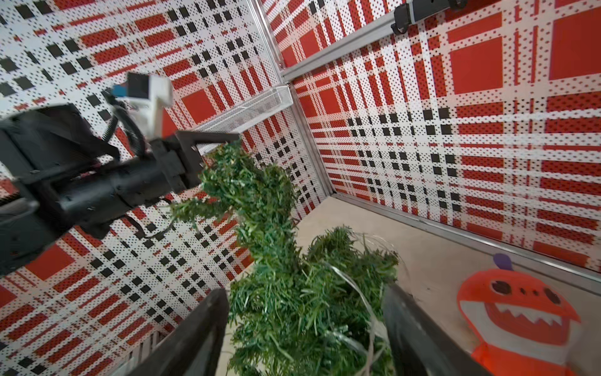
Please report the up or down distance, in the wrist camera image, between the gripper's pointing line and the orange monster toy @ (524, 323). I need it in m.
Shift 0.18 metres down to line up.
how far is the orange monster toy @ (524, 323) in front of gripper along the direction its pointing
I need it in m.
0.11 metres ahead.
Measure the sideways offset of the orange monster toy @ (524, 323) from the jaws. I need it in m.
Maybe 0.28 metres right.
